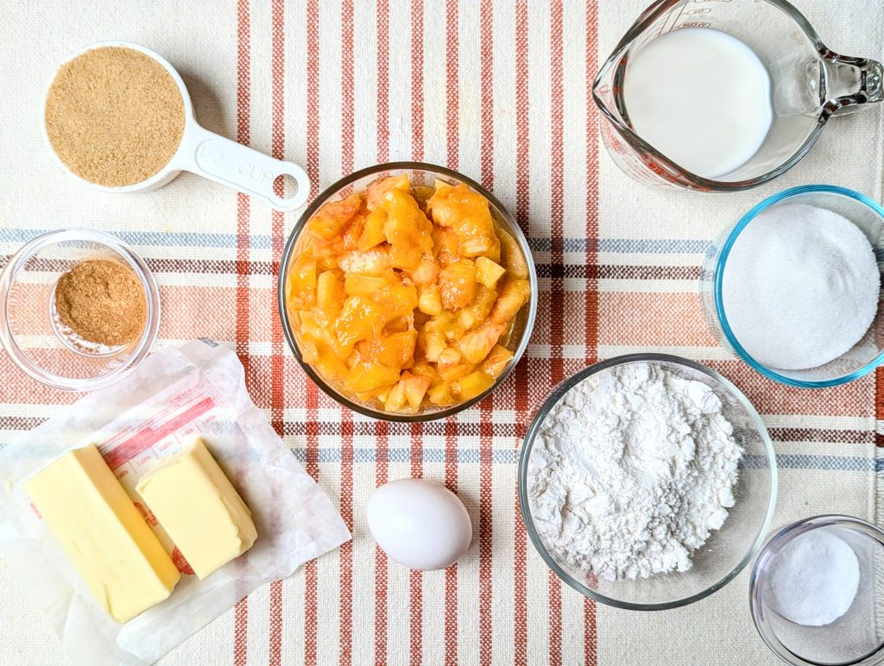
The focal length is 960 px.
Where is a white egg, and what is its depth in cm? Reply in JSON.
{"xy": [419, 524], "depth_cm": 47.5}
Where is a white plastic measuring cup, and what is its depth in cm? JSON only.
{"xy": [205, 153], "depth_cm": 48.5}
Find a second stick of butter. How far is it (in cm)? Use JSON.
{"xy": [198, 510], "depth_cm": 48.2}
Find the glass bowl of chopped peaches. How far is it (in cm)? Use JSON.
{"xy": [407, 292], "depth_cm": 44.5}
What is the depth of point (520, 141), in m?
0.507
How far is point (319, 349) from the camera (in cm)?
45.5
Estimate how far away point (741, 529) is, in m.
0.485
